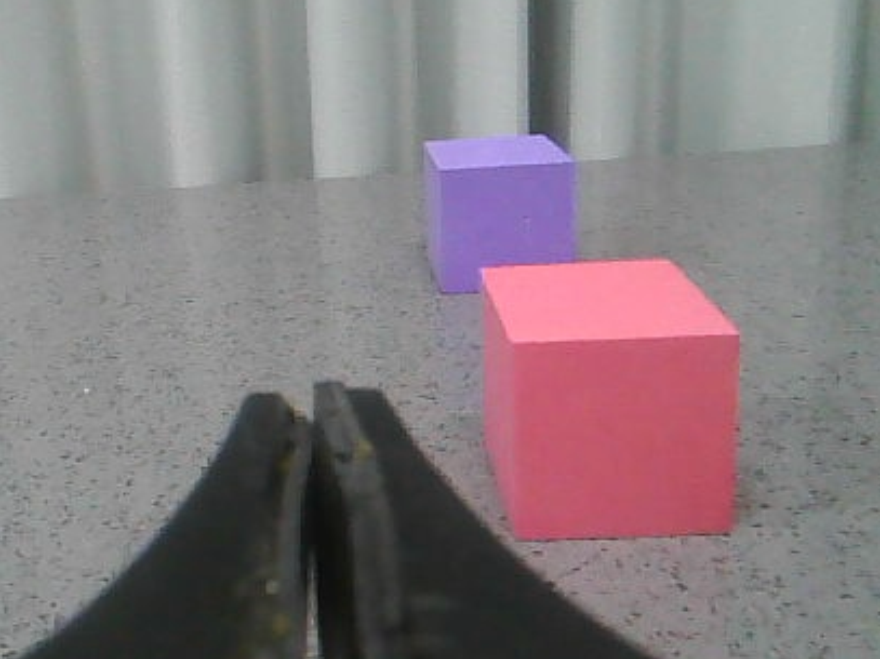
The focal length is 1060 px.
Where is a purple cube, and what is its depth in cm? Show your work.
Position in the image: (502, 193)
Opposite edges: (429, 217), (574, 209)
Size in pixels = √((574 − 429)² + (217 − 209)²) = 145 px
True size ≈ 6.5 cm
Depth = focal length × true size / size in pixels = 1060 × 6.5 / 145 = 47.5 cm
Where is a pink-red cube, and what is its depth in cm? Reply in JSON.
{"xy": [612, 359], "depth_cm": 28.0}
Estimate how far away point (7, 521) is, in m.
0.324
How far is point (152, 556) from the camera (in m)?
0.083
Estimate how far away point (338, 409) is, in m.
0.112
